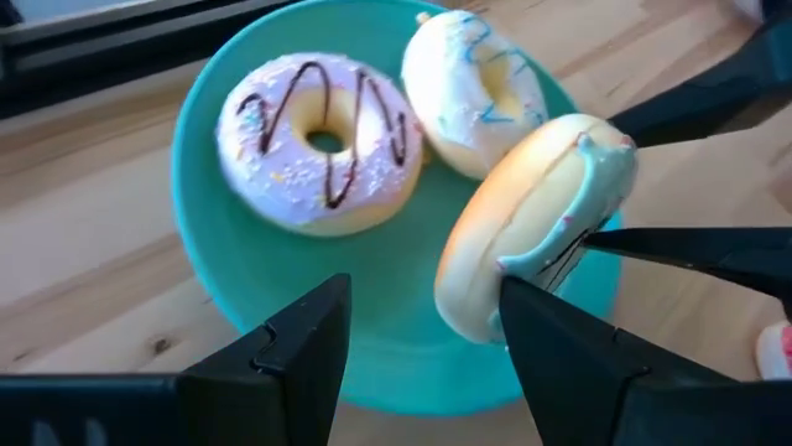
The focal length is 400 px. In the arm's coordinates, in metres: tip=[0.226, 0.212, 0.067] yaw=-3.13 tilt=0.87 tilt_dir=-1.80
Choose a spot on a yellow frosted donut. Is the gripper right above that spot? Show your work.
Yellow frosted donut: pixel (532, 226)
Spot straight below the gripper: (428, 302)
Error right in the image: about 0.018 m
Error up in the image: about 0.013 m
Image right, in the arm's axes = (cos(yaw), sin(yaw)) = (cos(-3.13), sin(-3.13)) = (-1.000, -0.012)
Image up, in the arm's axes = (-sin(yaw), cos(yaw)) = (0.012, -1.000)
Move = error right * image right + error up * image up = 0.018 * (-1.000, -0.012) + 0.013 * (0.012, -1.000) = (-0.018, -0.013) m
New position = tip + move = (0.226, 0.212) + (-0.018, -0.013) = (0.208, 0.199) m
Length of the move = sqrt((-0.018)^2 + (-0.013)^2) = 0.022 m
Lined up (within 0.02 m)? 0.022 >= 0.02, so no
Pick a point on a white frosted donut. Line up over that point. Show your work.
White frosted donut: pixel (477, 89)
Spot straight below the gripper: (428, 302)
Error right in the image: about 0.025 m
Error up in the image: about 0.094 m
Image right, in the arm's axes = (cos(yaw), sin(yaw)) = (cos(-3.13), sin(-3.13)) = (-1.000, -0.012)
Image up, in the arm's axes = (-sin(yaw), cos(yaw)) = (0.012, -1.000)
Move = error right * image right + error up * image up = 0.025 * (-1.000, -0.012) + 0.094 * (0.012, -1.000) = (-0.024, -0.094) m
New position = tip + move = (0.226, 0.212) + (-0.024, -0.094) = (0.202, 0.118) m
Length of the move = sqrt((-0.024)^2 + (-0.094)^2) = 0.097 m
Lined up before the move (within 0.02 m)? 0.097 >= 0.02, so no
